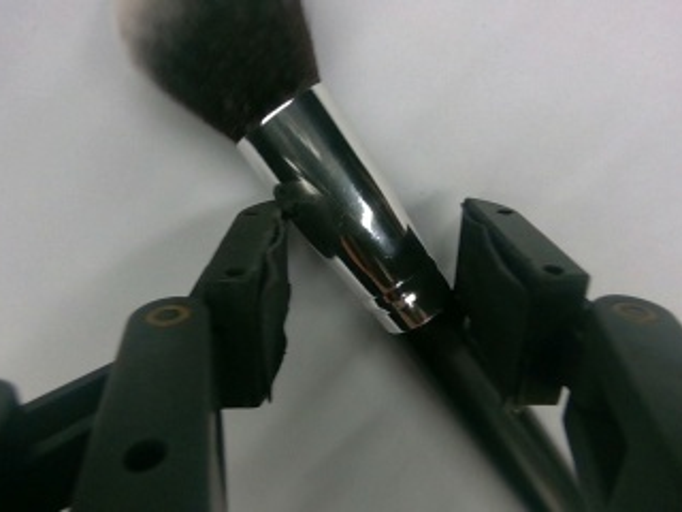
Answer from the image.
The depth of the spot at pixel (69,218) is 10 centimetres.
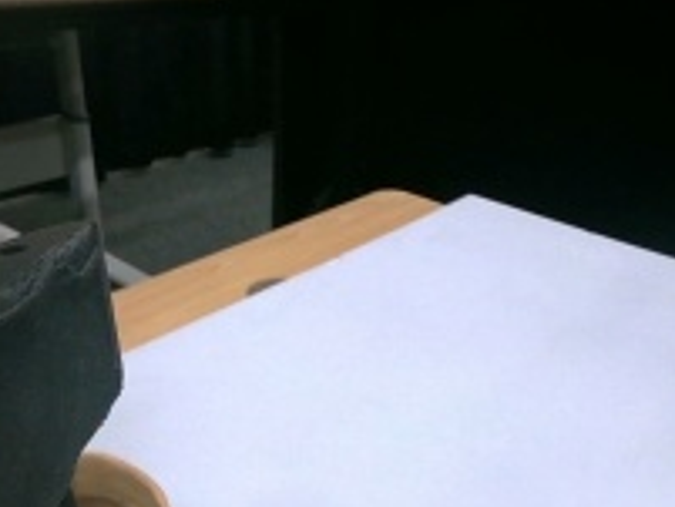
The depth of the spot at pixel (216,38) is 259 centimetres.
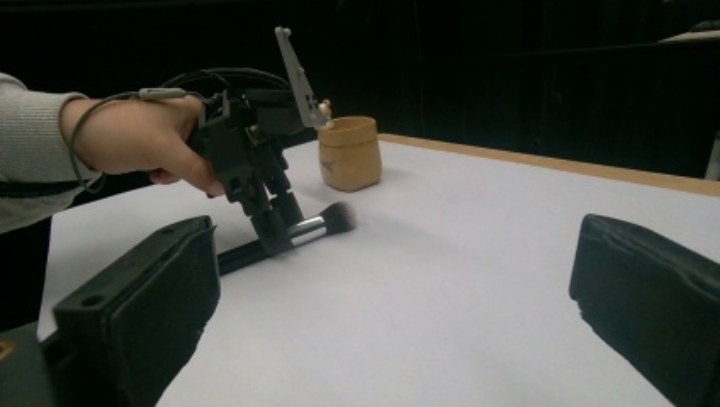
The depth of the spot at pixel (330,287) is 27 centimetres.
